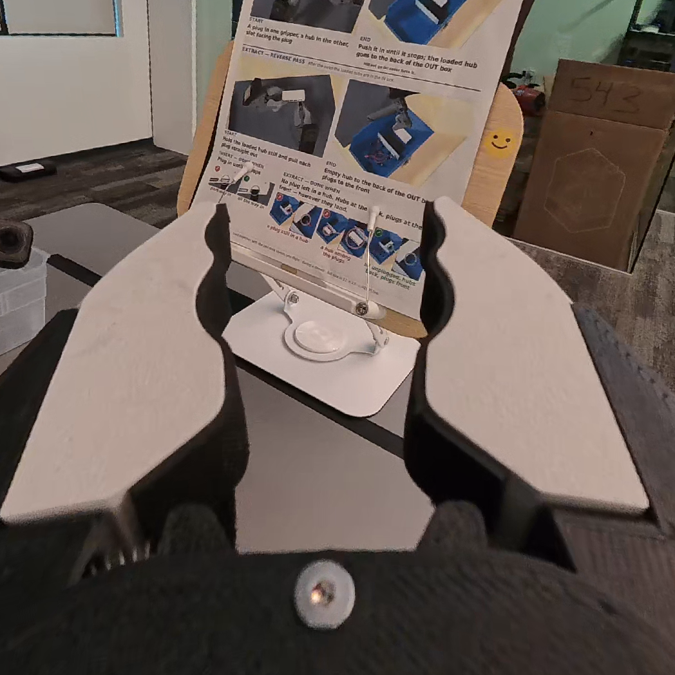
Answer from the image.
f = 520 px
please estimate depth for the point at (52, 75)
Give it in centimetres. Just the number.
277
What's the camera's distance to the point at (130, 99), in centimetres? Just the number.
326
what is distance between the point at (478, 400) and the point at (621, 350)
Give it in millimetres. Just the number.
27
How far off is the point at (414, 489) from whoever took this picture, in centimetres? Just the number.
50
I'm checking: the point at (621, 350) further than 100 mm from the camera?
Nope
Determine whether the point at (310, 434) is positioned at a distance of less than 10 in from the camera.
Nope
